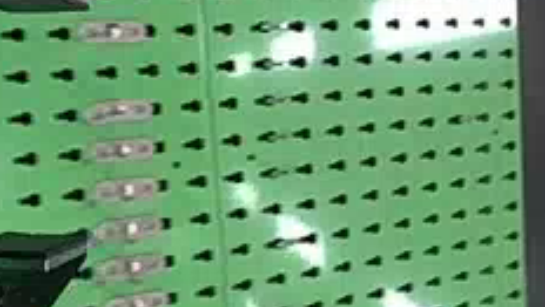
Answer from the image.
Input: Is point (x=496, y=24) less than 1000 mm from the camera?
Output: Yep.
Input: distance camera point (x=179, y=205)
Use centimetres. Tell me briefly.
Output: The camera sees point (x=179, y=205) at a depth of 67.6 cm.
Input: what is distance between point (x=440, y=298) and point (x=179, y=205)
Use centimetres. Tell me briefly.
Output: The estimated distance from point (x=179, y=205) to point (x=440, y=298) is 43.2 cm.
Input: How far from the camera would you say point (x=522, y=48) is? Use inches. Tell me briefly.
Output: In this image, the depth of point (x=522, y=48) is roughly 33.8 in.
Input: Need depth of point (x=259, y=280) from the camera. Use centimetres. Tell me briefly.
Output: The estimated depth of point (x=259, y=280) from the camera is 71.5 cm.
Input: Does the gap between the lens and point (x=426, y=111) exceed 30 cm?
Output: Yep.
